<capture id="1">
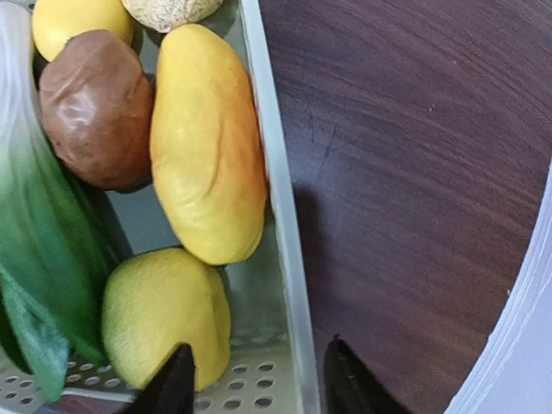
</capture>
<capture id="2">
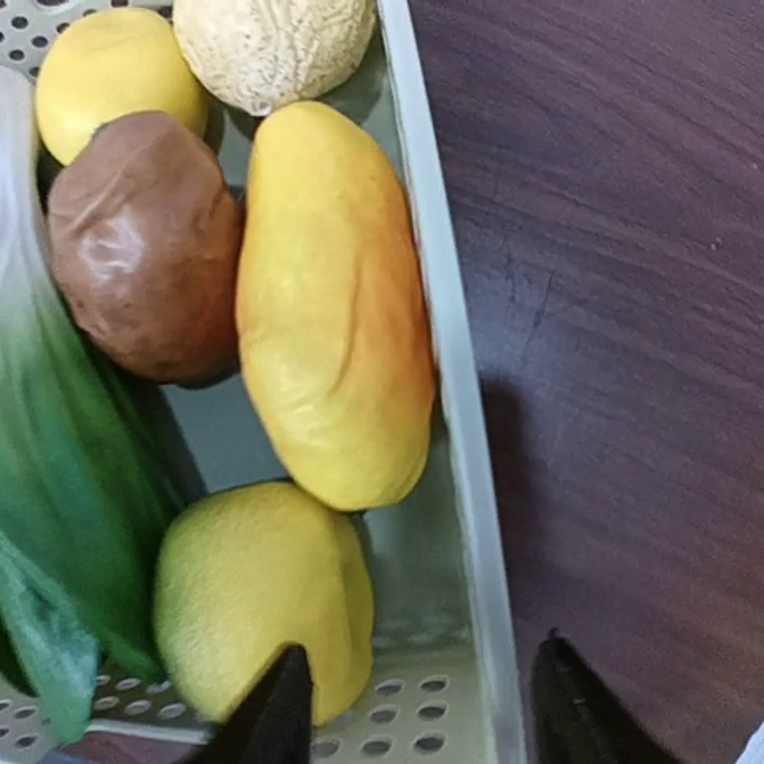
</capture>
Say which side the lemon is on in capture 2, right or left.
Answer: Left.
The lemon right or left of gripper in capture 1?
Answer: Left.
